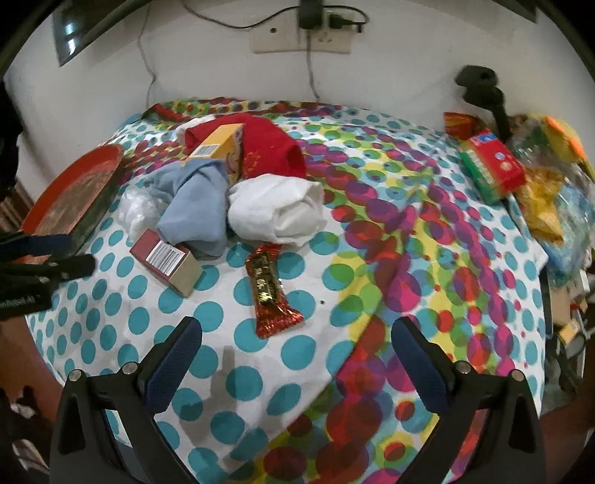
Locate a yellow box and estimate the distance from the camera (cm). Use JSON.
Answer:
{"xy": [219, 143], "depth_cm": 20.0}

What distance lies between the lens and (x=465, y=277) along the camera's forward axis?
164 mm

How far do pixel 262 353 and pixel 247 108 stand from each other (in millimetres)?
424

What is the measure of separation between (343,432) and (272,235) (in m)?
0.137

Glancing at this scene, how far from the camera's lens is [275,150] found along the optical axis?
0.191 meters

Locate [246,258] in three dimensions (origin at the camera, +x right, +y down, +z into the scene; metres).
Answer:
(-0.038, 0.004, 0.173)

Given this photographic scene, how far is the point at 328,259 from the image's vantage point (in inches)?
7.13

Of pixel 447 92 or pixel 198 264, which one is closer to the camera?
pixel 198 264

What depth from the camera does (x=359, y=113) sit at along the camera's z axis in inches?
13.28

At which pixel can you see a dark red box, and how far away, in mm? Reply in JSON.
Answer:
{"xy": [166, 263], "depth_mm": 150}

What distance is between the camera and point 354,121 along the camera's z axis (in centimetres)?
32.6

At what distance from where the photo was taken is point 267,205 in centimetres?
14.9

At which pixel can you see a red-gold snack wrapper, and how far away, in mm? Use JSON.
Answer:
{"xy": [270, 290], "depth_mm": 146}

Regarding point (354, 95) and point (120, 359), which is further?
point (354, 95)

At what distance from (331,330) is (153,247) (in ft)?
0.486

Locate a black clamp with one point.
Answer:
(480, 89)

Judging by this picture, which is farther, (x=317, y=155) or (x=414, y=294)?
(x=317, y=155)

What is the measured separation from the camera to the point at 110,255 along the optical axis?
19.2 cm

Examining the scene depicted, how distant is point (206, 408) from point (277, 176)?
176 millimetres

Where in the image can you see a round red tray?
(74, 194)

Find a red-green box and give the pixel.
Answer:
(491, 166)

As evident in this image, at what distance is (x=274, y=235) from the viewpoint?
150mm

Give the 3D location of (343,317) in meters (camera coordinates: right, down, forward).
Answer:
(0.030, 0.041, 0.141)
